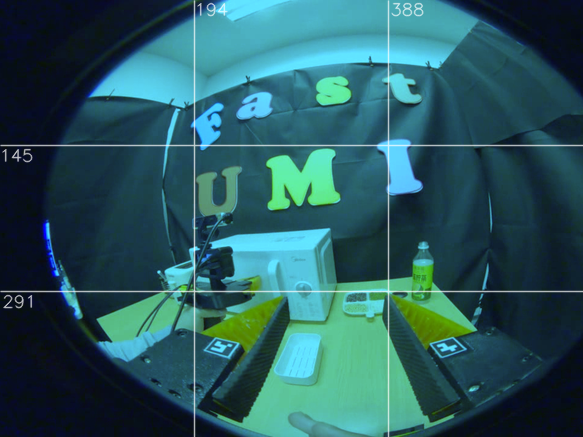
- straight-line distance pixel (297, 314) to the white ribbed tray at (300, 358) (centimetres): 17.6
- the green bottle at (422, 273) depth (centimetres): 42.4
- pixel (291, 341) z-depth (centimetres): 36.9
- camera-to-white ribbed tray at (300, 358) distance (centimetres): 31.1
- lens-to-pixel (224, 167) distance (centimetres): 99.1
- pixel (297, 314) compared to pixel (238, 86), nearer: pixel (297, 314)
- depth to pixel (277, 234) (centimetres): 75.0
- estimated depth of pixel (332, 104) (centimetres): 83.4
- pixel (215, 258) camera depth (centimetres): 36.0
